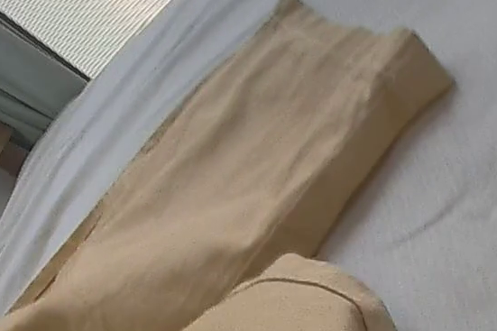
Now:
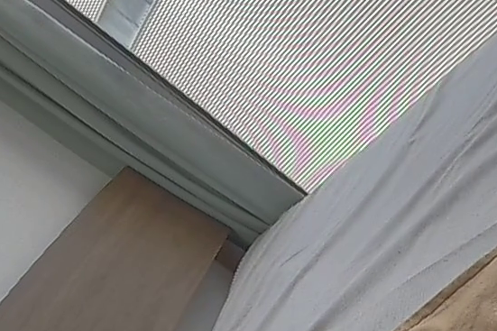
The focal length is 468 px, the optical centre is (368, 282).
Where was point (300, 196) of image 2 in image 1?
[86, 83]
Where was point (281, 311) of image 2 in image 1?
[44, 196]
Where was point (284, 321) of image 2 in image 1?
[44, 205]
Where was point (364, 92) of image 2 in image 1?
out of view
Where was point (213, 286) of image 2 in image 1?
out of view
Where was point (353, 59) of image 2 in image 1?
out of view
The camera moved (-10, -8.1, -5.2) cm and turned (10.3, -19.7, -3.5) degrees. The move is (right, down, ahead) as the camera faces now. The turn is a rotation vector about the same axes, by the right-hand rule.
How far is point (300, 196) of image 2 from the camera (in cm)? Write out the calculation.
Match in image 1: (86, 83)
Lens distortion: too large to triangulate
Depth by eye ≈ 139.8 cm
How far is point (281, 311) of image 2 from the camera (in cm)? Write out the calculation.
Match in image 1: (44, 196)
Lens distortion: too large to triangulate
Depth by eye ≈ 84.8 cm
